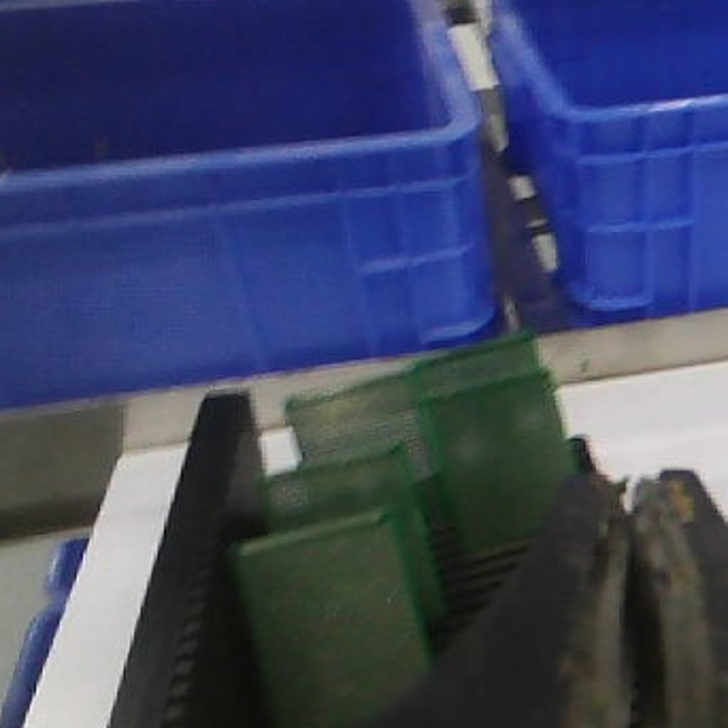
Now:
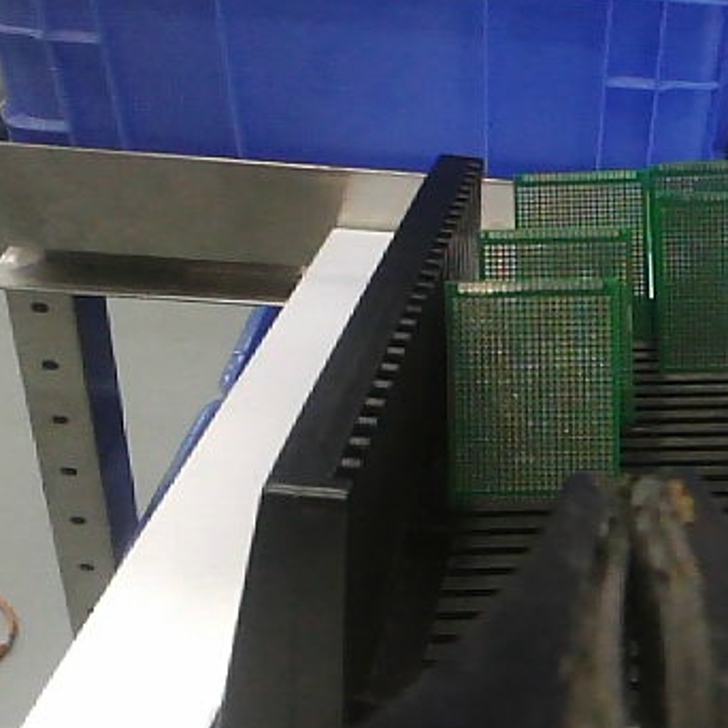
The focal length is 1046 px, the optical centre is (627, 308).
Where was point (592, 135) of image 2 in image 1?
[358, 317]
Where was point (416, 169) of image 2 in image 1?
[190, 383]
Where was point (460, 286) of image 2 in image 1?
[245, 547]
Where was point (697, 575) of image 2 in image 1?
on the gripper
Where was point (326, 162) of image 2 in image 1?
[95, 396]
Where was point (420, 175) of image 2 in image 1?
[194, 398]
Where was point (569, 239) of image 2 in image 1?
[347, 463]
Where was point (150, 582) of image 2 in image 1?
out of view
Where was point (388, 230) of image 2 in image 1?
[174, 449]
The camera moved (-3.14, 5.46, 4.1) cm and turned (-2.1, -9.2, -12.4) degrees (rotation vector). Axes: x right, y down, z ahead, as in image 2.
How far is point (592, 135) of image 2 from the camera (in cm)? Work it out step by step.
Match in image 1: (358, 317)
Lens distortion: small
Corrected for the turn = (358, 317) rotated by (2.1, 9.2, 12.4) degrees = (538, 240)
Parallax in y = 240 - 135 = 105 px
Pixels from centre = 240 - 308 = -68 px
Depth = (focal length · move down - pixels from centre · move ahead) / parallax = (1046 · 5.46 - (-68) · 4.1) / 105 = (5711.16 - (-278.8)) / 105 = 5989.96 / 105 = 57.0 cm
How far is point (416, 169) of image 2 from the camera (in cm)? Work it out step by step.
Match in image 1: (190, 383)
Lens distortion: small
Corrected for the turn = (190, 383) rotated by (2.1, 9.2, 12.4) degrees = (374, 269)
Parallax in y = 269 - 169 = 100 px
Pixels from centre = 269 - 308 = -39 px
Depth = (focal length · move down - pixels from centre · move ahead) / parallax = (1046 · 5.46 - (-39) · 4.1) / 100 = (5711.16 - (-159.9)) / 100 = 5871.06 / 100 = 58.7 cm
